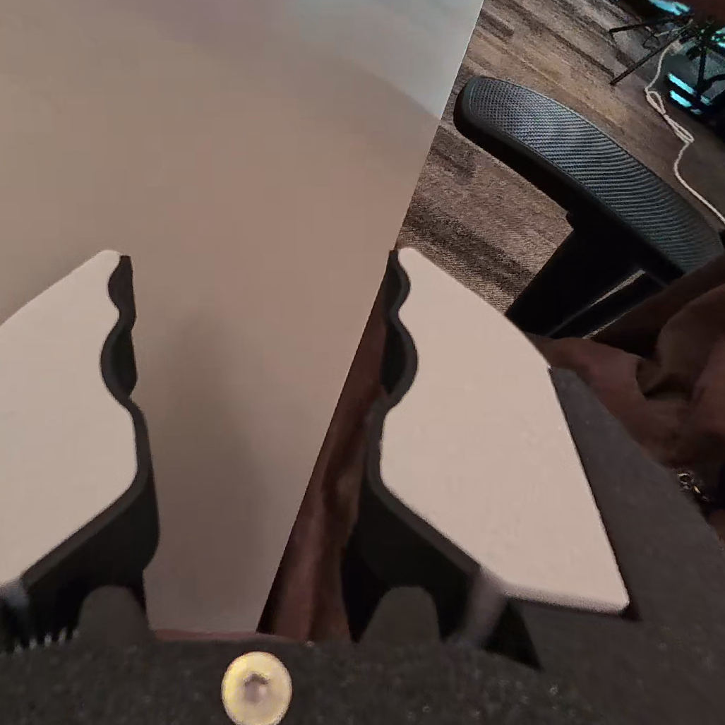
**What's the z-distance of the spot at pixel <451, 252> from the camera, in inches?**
57.1 inches

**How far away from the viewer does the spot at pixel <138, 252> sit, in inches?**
7.9 inches

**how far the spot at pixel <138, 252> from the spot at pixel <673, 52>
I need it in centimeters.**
361.0 centimeters

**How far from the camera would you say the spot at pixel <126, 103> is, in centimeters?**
22.7 centimeters

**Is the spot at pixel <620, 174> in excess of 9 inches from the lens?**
Yes

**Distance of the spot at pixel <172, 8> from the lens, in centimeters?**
27.2 centimeters

